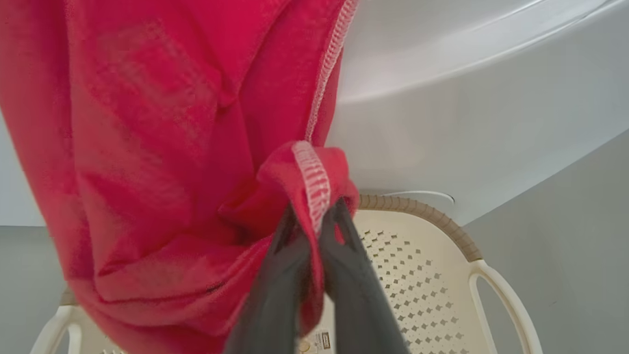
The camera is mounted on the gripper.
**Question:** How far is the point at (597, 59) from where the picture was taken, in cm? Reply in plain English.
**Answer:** The point at (597, 59) lies at roughly 14.1 centimeters from the camera.

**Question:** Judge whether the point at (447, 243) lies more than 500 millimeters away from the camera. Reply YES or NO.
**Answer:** NO

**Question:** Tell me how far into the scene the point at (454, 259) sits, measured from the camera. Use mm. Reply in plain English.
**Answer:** The depth of the point at (454, 259) is 245 millimeters.

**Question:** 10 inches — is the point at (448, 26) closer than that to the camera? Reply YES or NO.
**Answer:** YES

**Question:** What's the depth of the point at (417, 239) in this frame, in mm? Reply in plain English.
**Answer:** The point at (417, 239) lies at roughly 261 millimeters from the camera.

